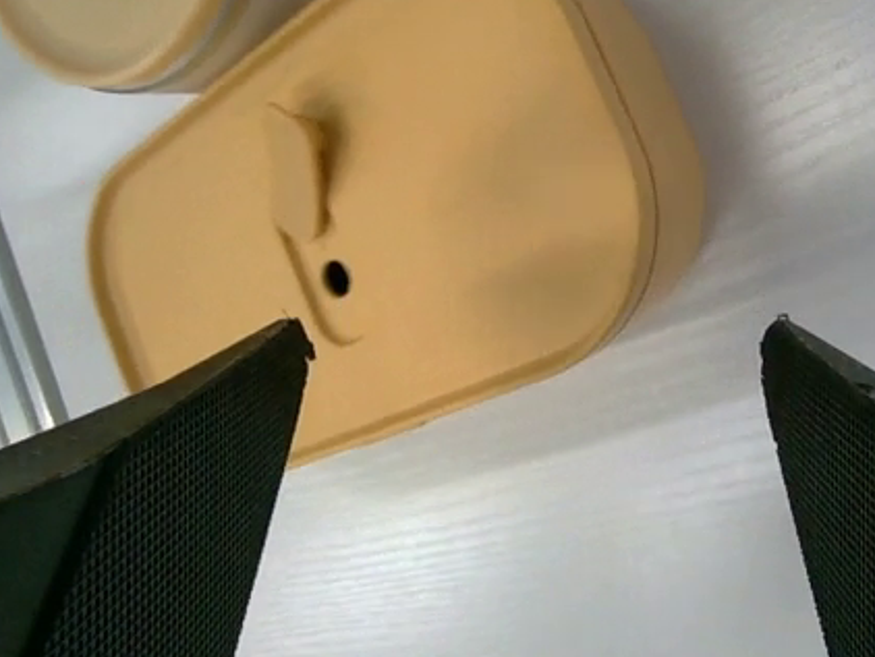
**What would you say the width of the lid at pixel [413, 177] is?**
3.9 inches or so.

